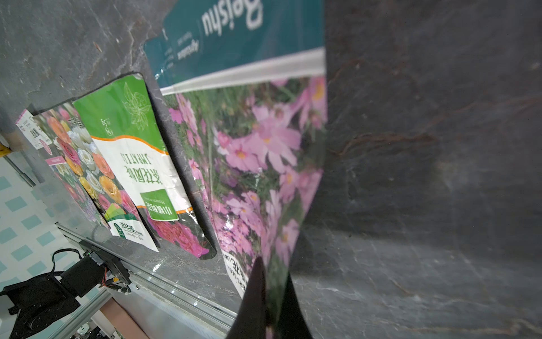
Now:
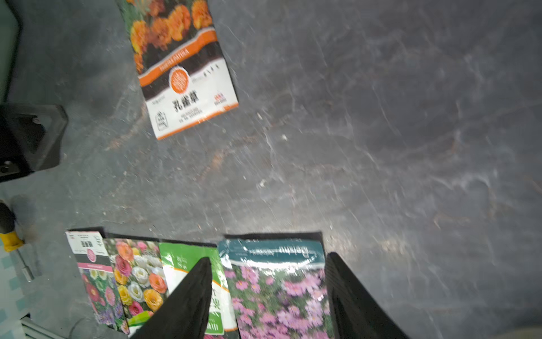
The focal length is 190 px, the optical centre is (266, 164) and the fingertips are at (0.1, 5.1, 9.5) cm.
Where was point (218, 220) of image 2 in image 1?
[112, 17]
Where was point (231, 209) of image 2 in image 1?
out of view
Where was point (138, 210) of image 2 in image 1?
[37, 57]
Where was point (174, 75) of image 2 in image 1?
out of view
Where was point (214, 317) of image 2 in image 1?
[162, 197]
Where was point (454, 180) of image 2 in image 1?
out of view
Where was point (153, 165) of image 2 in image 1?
out of view
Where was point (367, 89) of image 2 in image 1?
out of view
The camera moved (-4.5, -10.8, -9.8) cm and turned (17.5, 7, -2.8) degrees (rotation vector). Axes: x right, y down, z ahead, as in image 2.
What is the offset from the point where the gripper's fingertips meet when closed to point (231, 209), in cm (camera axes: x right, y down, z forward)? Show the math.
In image 1: out of view, so can't triangulate
Depth ≈ 20.6 cm
Right of the camera ≈ -3.8 cm
Down from the camera ≈ 4.6 cm
Offset = (right, down, depth) − fingertips = (-3.8, 4.6, 20.6) − (0.1, 5.1, 9.5) = (-3.9, -0.5, 11.1) cm
If I closed now, would that point be between the fingertips? no
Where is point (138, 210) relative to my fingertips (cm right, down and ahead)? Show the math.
In image 1: (37, 57)
Lens distortion: small
With the camera's turn undone = (37, 57) rotated by (-17.5, -7, 2.8) degrees = (13, 102)
Parallax in x = 13 − 138 = -125 px
Pixels from centre = 13 − 266 = -253 px
Depth = (focal length × move right − pixels from centre × move ahead) / parallax = (190 × (-4.5) − (-253) × (-9.8)) / (-125) = (-855 − 2479.4) / (-125) = -3334.4 / (-125) = 26.7 cm
Right of the camera ≈ -18.0 cm
Down from the camera ≈ 6.0 cm
Offset = (right, down, depth) − fingertips = (-18.0, 6.0, 26.7) − (0.1, 5.1, 9.5) = (-18.1, 0.9, 17.2) cm
If I closed now, would that point be between the fingertips? no
